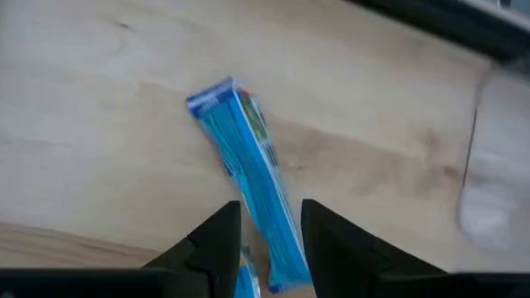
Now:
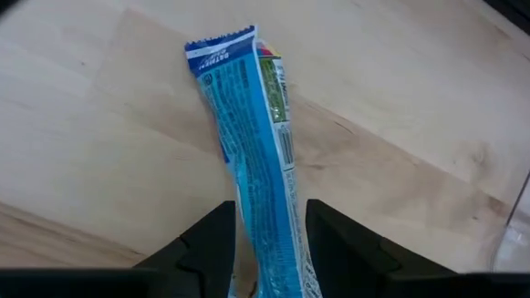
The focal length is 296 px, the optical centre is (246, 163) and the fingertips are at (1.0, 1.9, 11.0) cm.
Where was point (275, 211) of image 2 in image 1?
[272, 204]
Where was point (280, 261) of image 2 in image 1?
[283, 240]
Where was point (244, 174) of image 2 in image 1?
[244, 181]
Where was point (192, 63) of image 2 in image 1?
[195, 111]
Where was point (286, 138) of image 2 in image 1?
[270, 151]
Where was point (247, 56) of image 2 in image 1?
[231, 99]
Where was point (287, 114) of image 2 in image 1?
[268, 134]
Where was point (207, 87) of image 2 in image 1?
[207, 125]
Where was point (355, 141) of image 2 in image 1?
[325, 143]
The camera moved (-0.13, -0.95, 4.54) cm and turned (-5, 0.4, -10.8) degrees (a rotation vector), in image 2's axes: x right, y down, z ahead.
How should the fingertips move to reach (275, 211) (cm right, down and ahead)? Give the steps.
Same point in image 1: (272, 204)
Lens distortion: small
With the camera's turn undone = (272, 204) rotated by (5, -0.4, 10.8) degrees = (264, 182)
Disparity in y = 182 - 211 = -29 px
Pixels from centre = 182 - 163 = 19 px
Depth = (focal length × move down - pixels from centre × move ahead) / disparity = (296 × (-0.95) - 19 × 4.54) / (-29) = (-281.2 - 86.26) / (-29) = -367.46 / (-29) = 12.7 cm
Right of the camera = (x - centre x) × depth / focal length = (275 - 246) × 12.7 / 296 = 1.2 cm
Down from the camera = (y - centre y) × depth / focal length = (211 - 163) × 12.7 / 296 = 2.1 cm
From the fingertips = (right, down, depth) - fingertips = (1.2, 2.1, 12.7) - (1.0, 1.9, 11.0) = (0.2, 0.2, 1.7) cm
Between the fingers? no
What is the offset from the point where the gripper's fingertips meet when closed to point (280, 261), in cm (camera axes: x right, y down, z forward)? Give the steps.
Same point in image 1: (283, 240)
Lens distortion: small
With the camera's turn undone = (283, 240) rotated by (5, -0.4, 10.8) degrees = (268, 218)
Disparity in y = 218 - 261 = -43 px
Pixels from centre = 218 - 163 = 55 px
Depth = (focal length × move down - pixels from centre × move ahead) / disparity = (296 × (-0.95) - 55 × 4.54) / (-43) = (-281.2 - 249.7) / (-43) = -530.9 / (-43) = 12.3 cm
Right of the camera = (x - centre x) × depth / focal length = (280 - 246) × 12.3 / 296 = 1.4 cm
Down from the camera = (y - centre y) × depth / focal length = (261 - 163) × 12.3 / 296 = 4.1 cm
From the fingertips = (right, down, depth) - fingertips = (1.4, 4.1, 12.3) - (1.0, 1.9, 11.0) = (0.4, 2.2, 1.3) cm
Between the fingers? no
